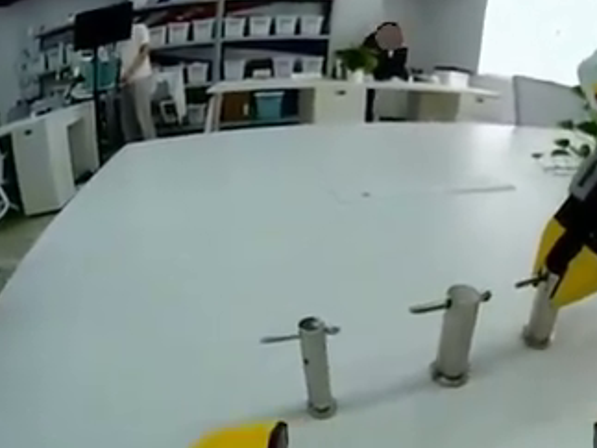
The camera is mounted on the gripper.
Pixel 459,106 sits 3.04 m from the camera.
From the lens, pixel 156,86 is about 4.29 m away.
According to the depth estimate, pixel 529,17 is 2.98 m from the camera.
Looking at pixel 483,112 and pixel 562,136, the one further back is pixel 483,112.
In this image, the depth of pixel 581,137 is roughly 0.68 m.
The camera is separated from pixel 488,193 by 0.54 m.
